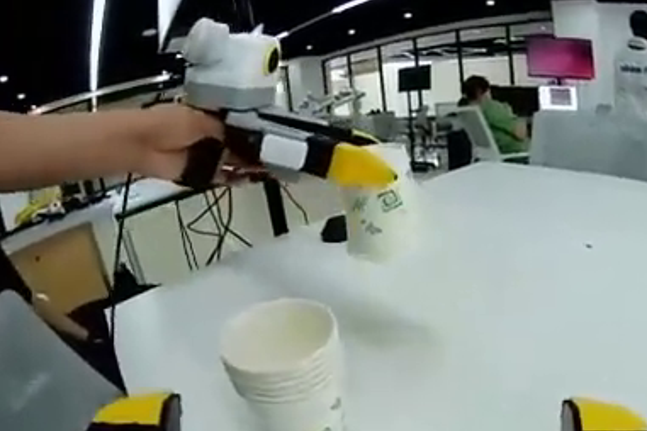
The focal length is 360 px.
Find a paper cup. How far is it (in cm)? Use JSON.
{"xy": [384, 216], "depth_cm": 27.6}
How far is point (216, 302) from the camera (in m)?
0.458
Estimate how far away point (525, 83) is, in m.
4.752
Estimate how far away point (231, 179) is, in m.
0.321
